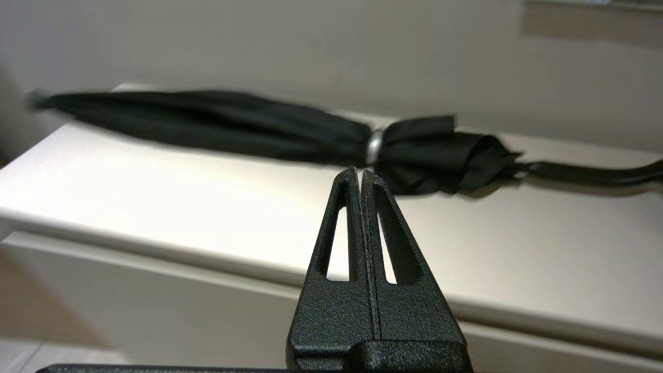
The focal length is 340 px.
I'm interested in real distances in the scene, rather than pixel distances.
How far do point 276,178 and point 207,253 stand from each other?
4.64 inches

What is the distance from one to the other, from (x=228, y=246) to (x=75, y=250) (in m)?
0.214

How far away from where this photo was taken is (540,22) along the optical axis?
40.3cm

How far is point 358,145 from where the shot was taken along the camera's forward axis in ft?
1.293

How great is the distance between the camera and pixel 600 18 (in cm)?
39.0

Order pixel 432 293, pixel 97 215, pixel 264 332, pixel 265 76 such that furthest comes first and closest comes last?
pixel 265 76 → pixel 264 332 → pixel 97 215 → pixel 432 293

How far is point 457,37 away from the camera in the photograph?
1.424ft

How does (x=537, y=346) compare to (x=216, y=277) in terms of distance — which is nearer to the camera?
(x=537, y=346)

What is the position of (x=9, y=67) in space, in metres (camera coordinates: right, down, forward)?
(-0.603, -0.231, 0.622)

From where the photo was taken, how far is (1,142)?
2.563 ft

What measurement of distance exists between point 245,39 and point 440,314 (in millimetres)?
512

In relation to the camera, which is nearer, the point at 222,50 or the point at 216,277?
the point at 216,277

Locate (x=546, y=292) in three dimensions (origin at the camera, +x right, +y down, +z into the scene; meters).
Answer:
(0.196, 0.093, 0.304)

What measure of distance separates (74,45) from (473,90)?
0.647 metres

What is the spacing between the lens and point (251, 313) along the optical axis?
1.360 ft

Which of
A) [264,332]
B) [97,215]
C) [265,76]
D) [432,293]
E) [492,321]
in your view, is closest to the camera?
[432,293]

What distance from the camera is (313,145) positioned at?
1.304 feet

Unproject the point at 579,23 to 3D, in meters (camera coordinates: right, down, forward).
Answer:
(0.295, -0.200, 0.396)

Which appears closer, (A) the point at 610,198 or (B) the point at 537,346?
(B) the point at 537,346

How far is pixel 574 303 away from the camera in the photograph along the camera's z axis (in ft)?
0.974

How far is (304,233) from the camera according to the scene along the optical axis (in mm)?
349

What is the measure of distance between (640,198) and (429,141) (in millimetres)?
258

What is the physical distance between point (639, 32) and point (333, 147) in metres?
0.384
